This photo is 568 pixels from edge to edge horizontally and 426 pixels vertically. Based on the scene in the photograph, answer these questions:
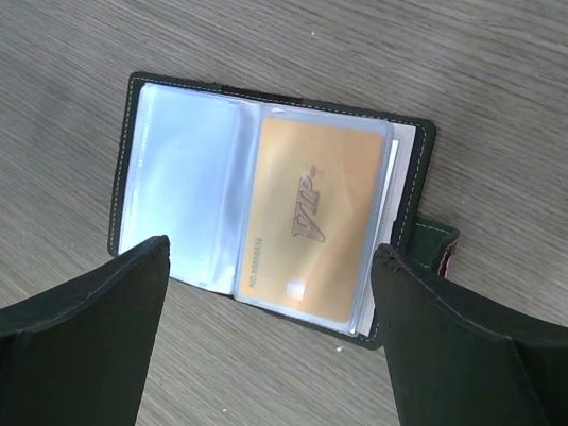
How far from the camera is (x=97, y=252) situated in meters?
0.245

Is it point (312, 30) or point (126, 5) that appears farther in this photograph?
point (126, 5)

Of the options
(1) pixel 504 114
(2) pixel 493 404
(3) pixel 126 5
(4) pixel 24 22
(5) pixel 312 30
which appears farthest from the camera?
(4) pixel 24 22

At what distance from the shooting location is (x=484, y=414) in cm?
7.2

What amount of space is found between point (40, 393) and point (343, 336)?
5.65 inches

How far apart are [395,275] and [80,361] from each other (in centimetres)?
8.4

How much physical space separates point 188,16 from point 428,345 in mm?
187

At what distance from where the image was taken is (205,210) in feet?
0.677

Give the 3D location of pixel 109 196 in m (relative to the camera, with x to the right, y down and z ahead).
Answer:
(-0.100, -0.010, 0.236)

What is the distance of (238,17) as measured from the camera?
0.195m

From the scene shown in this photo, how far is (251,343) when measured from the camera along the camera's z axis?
215mm

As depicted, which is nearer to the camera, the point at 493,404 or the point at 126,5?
the point at 493,404

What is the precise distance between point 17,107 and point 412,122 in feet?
0.781

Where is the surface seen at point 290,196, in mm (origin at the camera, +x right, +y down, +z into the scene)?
(3, -8, 188)

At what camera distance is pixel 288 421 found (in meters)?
0.213

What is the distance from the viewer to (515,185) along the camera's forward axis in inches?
6.42

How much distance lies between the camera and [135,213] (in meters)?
0.222

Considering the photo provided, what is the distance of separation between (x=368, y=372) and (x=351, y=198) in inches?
3.23

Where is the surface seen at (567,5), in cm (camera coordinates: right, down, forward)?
(10.3, -7.5, 15.0)

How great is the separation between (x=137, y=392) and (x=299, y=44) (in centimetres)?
15.3

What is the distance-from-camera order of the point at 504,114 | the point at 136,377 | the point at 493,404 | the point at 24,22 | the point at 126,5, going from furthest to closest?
the point at 24,22 → the point at 126,5 → the point at 504,114 → the point at 136,377 → the point at 493,404

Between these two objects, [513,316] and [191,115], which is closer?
[513,316]

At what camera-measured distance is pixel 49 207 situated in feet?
0.836
